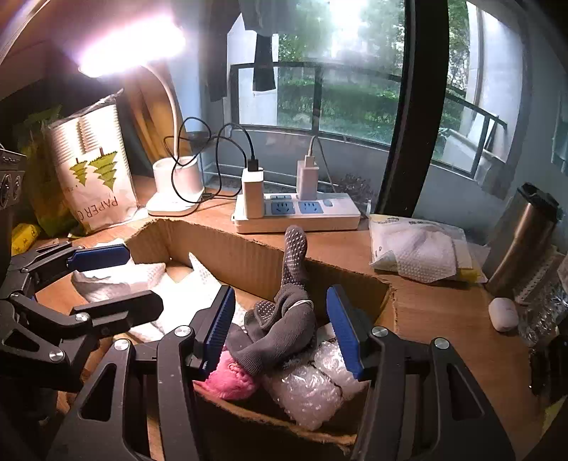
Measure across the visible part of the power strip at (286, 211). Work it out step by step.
Physical size ≈ 19.1 cm
Edges: (233, 214), (358, 209)
Size in pixels = sqrt((358 - 233)^2 + (214 - 209)^2) = 125 px
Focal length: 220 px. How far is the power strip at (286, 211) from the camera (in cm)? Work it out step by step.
Depth = focal length * physical size / size in pixels = 220 * 19.1 / 125 = 33.6 cm
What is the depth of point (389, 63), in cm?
27.8
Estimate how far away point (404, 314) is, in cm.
20.6
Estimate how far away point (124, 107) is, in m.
0.297
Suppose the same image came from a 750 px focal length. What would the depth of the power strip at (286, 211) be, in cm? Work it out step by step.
Depth = focal length * physical size / size in pixels = 750 * 19.1 / 125 = 114.6 cm
